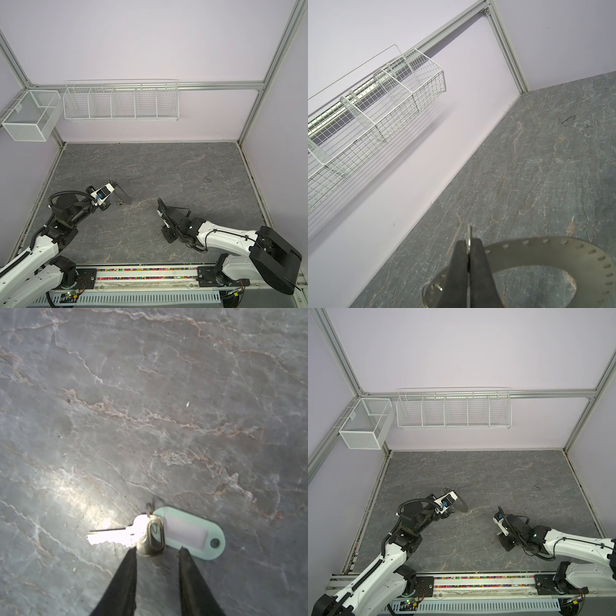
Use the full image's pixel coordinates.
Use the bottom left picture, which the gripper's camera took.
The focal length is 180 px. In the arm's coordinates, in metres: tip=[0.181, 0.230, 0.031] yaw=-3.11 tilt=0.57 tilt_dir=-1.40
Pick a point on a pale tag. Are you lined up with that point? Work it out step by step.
Pale tag: pixel (186, 533)
Where the gripper would land: (158, 544)
Gap right in the image ≈ 0.018 m
Gap up in the image ≈ 0.006 m
Image right, in the arm's axes = (cos(yaw), sin(yaw)) = (cos(-3.11), sin(-3.11)) = (-1.000, -0.032)
Image up, in the arm's axes = (-sin(yaw), cos(yaw)) = (0.032, -1.000)
Move = gap right · image right + gap up · image up = 0.018 · (-1.000, -0.032) + 0.006 · (0.032, -1.000) = (-0.018, -0.007) m
Goal = tip + move = (0.181, 0.230) + (-0.018, -0.007) = (0.163, 0.223) m
Length of the move = √((-0.018)² + (-0.007)²) = 0.019 m
Lined up (within 0.02 m)? 0.019 < 0.02, so yes
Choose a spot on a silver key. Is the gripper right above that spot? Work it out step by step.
Silver key: pixel (110, 537)
Where the gripper would land: (158, 544)
Gap right in the image ≈ -0.032 m
Gap up in the image ≈ 0.003 m
Image right, in the arm's axes = (cos(yaw), sin(yaw)) = (cos(-3.11), sin(-3.11)) = (-1.000, -0.032)
Image up, in the arm's axes = (-sin(yaw), cos(yaw)) = (0.032, -1.000)
Move = gap right · image right + gap up · image up = -0.032 · (-1.000, -0.032) + 0.003 · (0.032, -1.000) = (0.032, -0.002) m
Goal = tip + move = (0.181, 0.230) + (0.032, -0.002) = (0.213, 0.228) m
Length of the move = √(0.032² + (-0.002)²) = 0.032 m
Lined up (within 0.02 m)? 0.032 ≥ 0.02, so no
